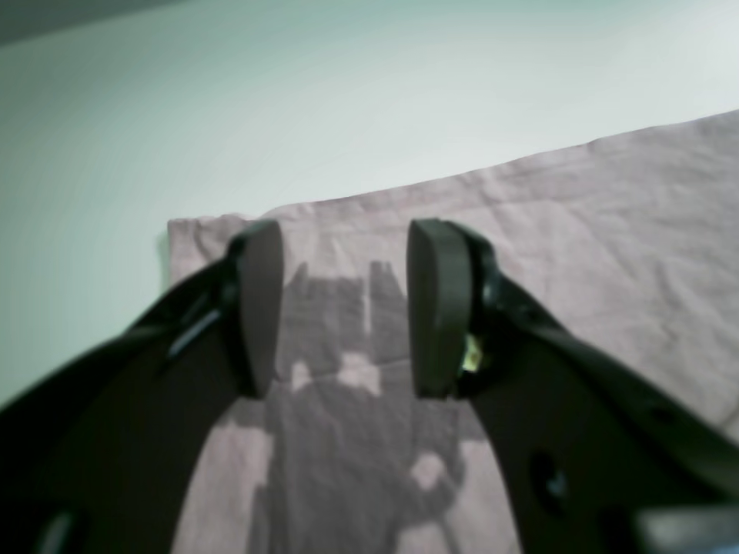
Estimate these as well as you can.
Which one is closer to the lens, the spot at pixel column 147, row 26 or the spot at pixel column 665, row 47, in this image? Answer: the spot at pixel column 665, row 47
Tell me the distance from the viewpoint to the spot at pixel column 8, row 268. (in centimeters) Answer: 29.8 centimeters
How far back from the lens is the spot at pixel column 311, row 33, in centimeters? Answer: 31.2 centimeters
